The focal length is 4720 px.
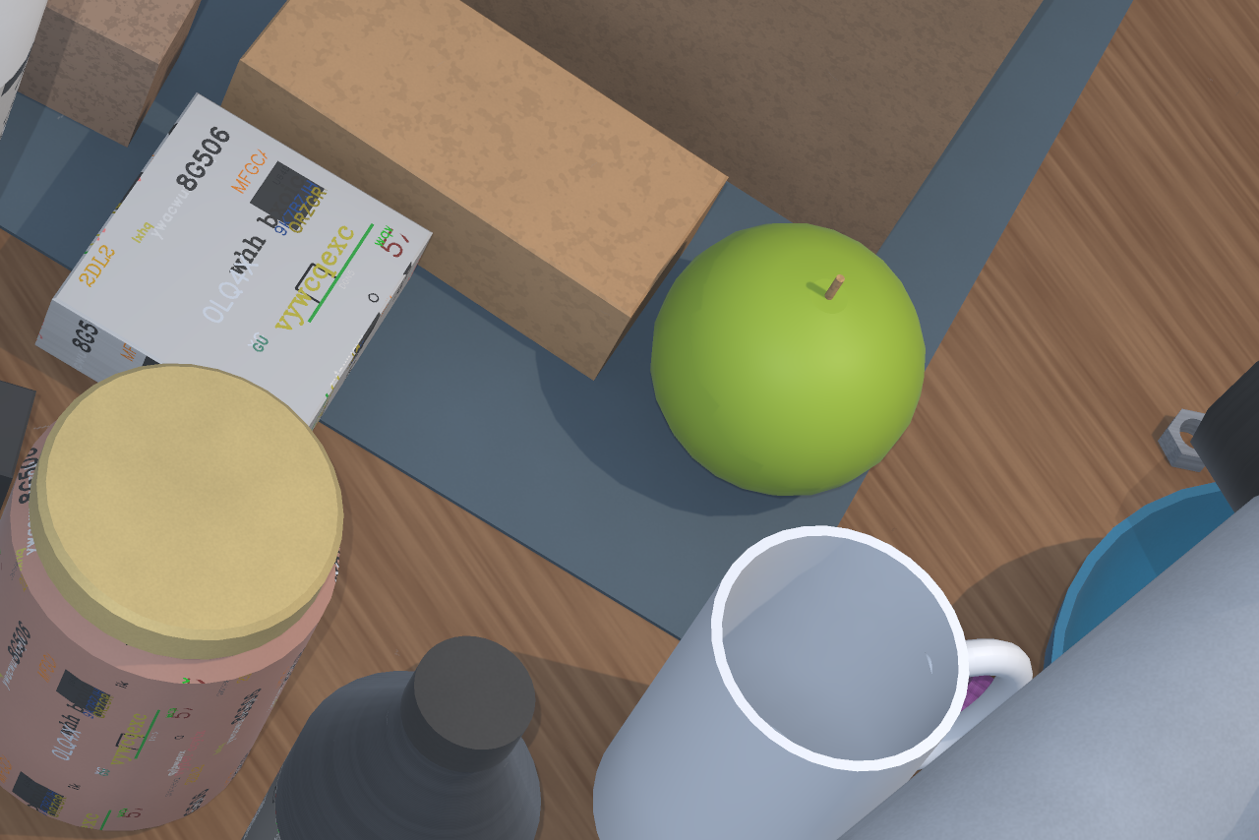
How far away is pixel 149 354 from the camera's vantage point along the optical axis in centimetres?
132.1

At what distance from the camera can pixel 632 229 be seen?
1.38 metres

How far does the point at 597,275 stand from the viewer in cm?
136.3

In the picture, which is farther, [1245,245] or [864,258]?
[1245,245]

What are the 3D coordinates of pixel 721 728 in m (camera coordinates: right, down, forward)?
(0.024, 0.081, 1.238)

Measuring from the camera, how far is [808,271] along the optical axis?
1344 mm

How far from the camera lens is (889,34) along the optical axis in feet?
4.46

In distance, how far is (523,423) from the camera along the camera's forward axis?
137.9 cm

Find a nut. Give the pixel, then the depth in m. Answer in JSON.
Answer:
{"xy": [1176, 444], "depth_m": 1.435}

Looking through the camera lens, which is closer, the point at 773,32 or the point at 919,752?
the point at 919,752

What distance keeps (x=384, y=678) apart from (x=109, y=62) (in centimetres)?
26.4

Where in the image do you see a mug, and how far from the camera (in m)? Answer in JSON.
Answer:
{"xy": [816, 679], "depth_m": 1.322}

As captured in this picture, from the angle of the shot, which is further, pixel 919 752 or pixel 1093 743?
pixel 919 752

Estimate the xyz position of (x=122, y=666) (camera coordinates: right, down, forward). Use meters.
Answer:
(-0.128, 0.062, 1.192)

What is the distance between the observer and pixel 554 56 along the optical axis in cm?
143.8

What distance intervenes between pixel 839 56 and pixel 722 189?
0.08 meters

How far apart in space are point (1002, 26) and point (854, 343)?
3.90 inches

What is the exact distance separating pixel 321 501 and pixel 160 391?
50mm

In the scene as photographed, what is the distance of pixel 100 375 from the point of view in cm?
133.9
